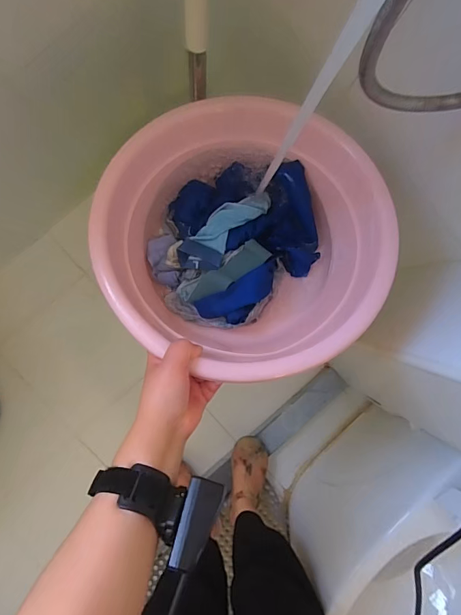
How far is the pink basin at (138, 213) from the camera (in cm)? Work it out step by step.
Edge pixels: (88, 239), (399, 239)
Physical size ≈ 37.7 cm
Apparent size = 399 - 88 = 311 px
Focal length ≈ 380 px
Depth = focal length × physical size / apparent size = 380 × 37.7 / 311 = 46.1 cm
